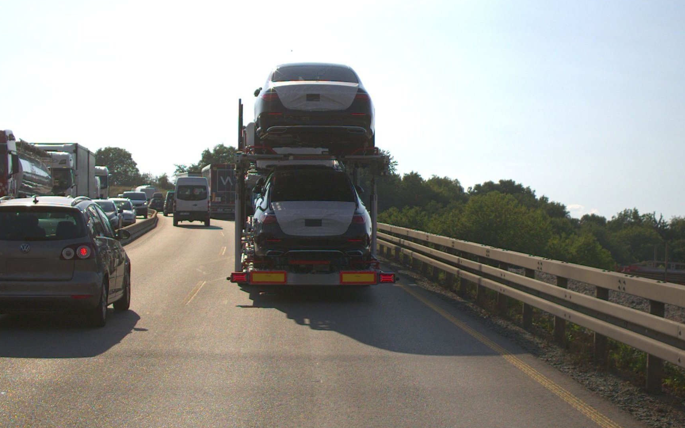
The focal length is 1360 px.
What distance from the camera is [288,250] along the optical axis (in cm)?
2024

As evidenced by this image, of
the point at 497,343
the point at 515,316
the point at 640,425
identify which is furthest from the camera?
the point at 515,316

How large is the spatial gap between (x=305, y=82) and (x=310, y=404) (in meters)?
10.4

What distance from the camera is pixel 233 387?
38.1 ft

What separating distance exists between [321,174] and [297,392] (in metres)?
11.6

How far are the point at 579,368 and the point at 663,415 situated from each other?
9.18 feet

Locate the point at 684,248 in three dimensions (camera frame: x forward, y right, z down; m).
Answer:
(30.17, 7.57, 0.75)

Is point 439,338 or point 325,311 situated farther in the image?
point 325,311

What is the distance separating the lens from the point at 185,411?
1009 cm

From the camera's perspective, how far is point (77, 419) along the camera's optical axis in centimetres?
954

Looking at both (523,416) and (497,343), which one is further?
(497,343)

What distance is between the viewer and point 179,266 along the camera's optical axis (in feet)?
102

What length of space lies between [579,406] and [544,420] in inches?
33.0

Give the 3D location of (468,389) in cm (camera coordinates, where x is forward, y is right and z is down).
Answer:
(1146, 106, 147)

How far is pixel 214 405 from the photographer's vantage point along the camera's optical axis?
10390mm

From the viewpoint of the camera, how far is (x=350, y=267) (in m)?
22.1

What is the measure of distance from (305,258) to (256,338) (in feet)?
23.5

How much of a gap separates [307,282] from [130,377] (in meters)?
8.42

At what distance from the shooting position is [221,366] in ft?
42.1

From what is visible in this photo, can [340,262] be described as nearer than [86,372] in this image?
No

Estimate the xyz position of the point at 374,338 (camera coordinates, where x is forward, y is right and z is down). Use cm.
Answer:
(1561, 37, 142)

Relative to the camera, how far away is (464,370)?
1271 cm

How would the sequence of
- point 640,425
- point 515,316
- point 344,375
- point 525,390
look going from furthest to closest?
point 515,316
point 344,375
point 525,390
point 640,425
